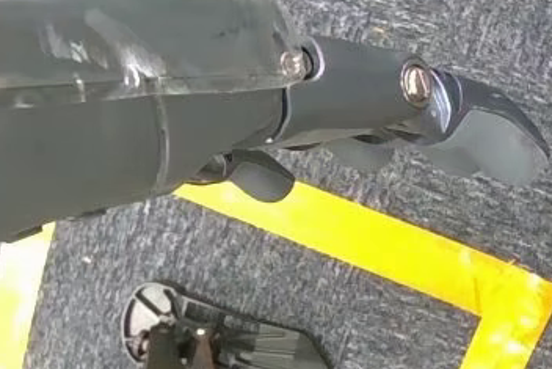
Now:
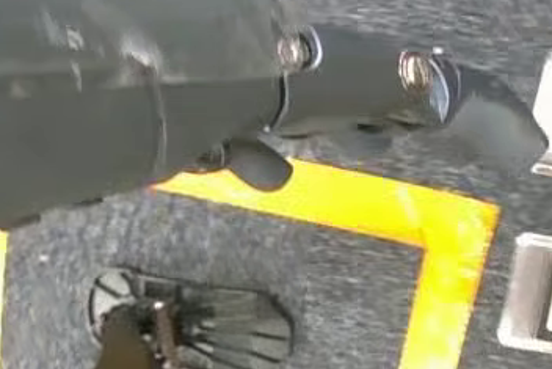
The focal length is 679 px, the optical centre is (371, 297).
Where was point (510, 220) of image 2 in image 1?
out of view
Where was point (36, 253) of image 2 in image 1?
[81, 253]
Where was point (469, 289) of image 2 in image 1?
[518, 365]
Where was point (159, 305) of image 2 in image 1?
[201, 332]
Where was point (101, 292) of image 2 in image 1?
[140, 305]
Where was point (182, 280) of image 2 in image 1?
[225, 307]
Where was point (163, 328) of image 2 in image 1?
[204, 358]
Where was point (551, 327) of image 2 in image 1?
out of view
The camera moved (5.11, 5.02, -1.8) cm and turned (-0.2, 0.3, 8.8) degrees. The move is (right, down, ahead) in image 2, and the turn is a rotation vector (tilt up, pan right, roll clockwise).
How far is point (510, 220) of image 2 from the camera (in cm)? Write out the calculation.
Same point in image 1: out of view, so can't triangulate
Estimated depth: about 67.3 cm
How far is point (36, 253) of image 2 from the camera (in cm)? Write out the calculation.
Same point in image 1: (81, 253)
Lens distortion: small
Without the rotation = (81, 253) rotated by (0.2, -0.3, -8.8) degrees = (73, 296)
Disparity in y = 296 - 253 = 43 px
Pixels from centre = 296 - 297 = -1 px
Depth = (focal length * move down - pixels from centre * move ahead) / disparity = (679 * 5.02 - (-1) * (-1.8)) / 43 = (3408.58 - 1.8) / 43 = 3406.78 / 43 = 79.2 cm
